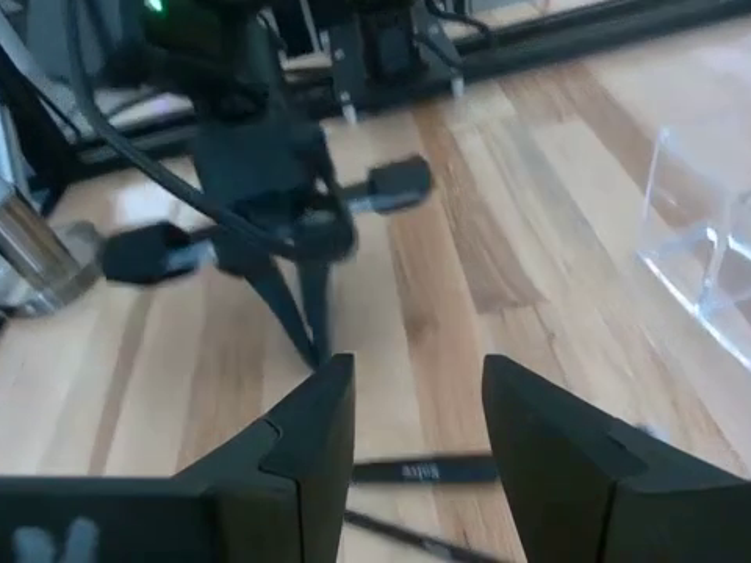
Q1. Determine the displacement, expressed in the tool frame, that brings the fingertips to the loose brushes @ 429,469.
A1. 16 mm right; 105 mm down; 90 mm forward

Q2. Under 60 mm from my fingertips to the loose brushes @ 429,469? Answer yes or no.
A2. no

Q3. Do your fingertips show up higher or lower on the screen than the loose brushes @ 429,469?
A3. higher

